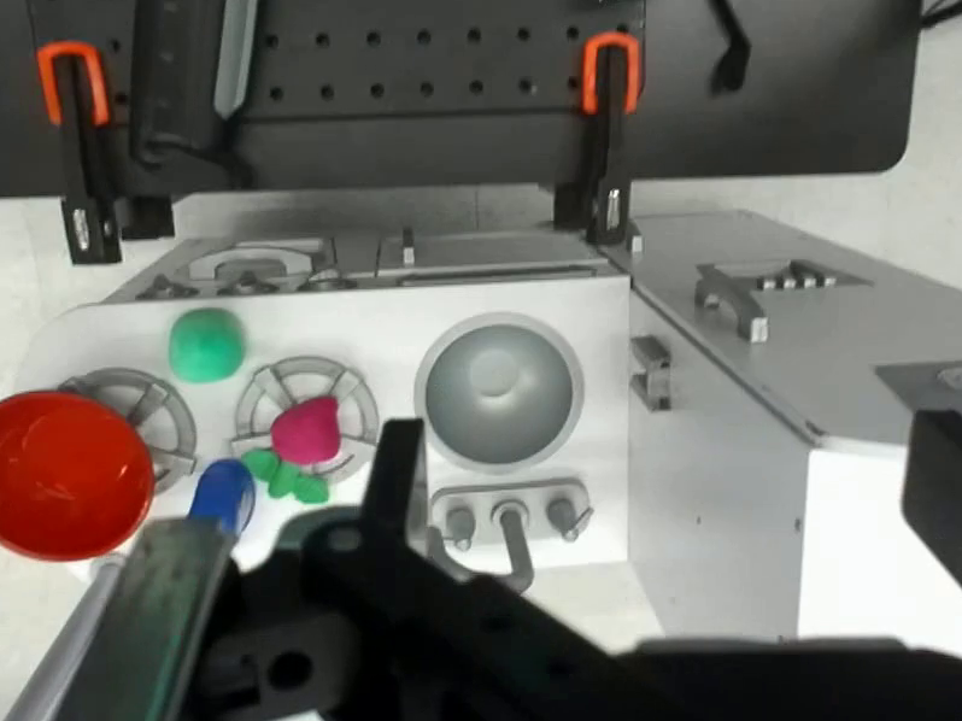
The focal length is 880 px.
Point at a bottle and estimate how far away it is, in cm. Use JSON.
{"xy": [224, 493], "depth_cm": 79.2}
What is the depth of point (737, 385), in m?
0.521
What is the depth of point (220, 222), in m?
1.076
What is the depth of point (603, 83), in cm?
42.8
